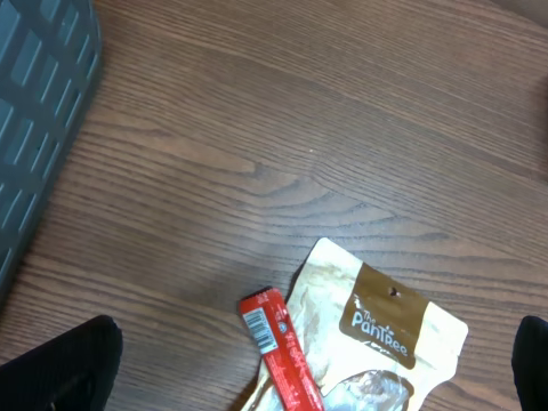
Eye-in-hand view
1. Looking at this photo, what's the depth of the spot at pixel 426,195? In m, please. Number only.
0.327
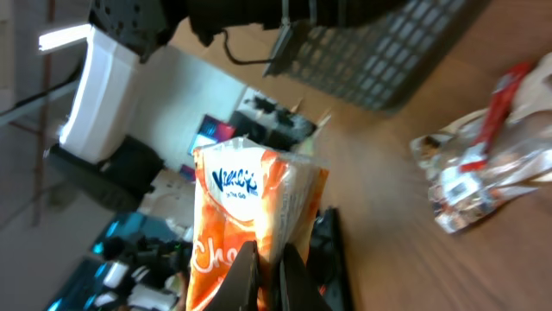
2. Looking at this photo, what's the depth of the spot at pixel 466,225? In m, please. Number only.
0.326
